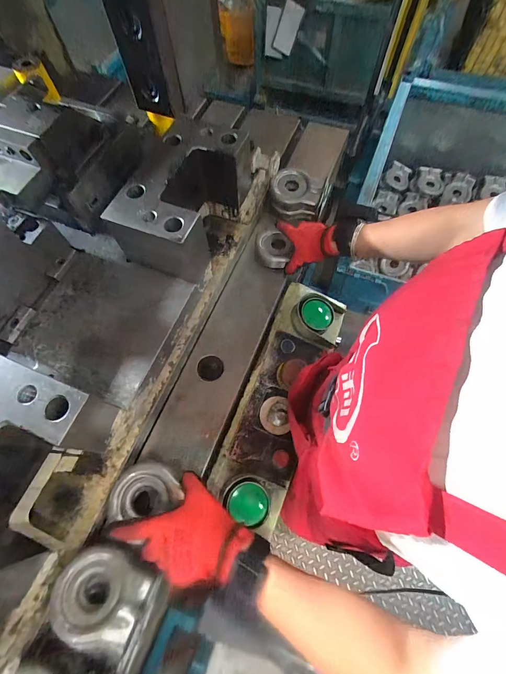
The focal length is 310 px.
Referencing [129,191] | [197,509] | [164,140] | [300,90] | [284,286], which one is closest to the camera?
[197,509]

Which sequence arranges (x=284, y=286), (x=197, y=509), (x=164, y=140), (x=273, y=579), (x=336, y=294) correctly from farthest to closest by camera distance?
(x=336, y=294) > (x=284, y=286) > (x=164, y=140) > (x=197, y=509) > (x=273, y=579)

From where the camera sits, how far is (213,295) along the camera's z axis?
2.008 feet

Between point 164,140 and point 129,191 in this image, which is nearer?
point 129,191

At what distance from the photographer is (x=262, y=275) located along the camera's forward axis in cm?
67.7

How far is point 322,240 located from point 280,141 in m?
0.750

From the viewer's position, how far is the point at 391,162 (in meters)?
1.109

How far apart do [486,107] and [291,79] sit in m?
0.722

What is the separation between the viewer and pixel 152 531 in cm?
36.4

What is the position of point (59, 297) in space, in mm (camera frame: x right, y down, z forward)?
(-311, -64, 502)

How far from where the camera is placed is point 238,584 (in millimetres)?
321

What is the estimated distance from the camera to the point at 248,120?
2.875 ft

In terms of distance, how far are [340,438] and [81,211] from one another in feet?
1.731

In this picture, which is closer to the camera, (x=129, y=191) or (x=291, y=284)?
(x=129, y=191)

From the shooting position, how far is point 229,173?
1.757 ft

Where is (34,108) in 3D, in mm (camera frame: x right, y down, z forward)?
(-322, -336, 461)

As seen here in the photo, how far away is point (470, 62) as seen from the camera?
1591 millimetres

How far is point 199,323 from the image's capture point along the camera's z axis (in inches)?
23.40

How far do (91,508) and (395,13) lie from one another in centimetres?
111.7

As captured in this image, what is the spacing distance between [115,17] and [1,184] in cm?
31.6

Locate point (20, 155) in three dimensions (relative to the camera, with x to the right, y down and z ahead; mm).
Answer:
(-341, -266, 458)

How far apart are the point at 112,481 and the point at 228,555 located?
0.809 feet

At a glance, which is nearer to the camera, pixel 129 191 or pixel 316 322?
pixel 129 191
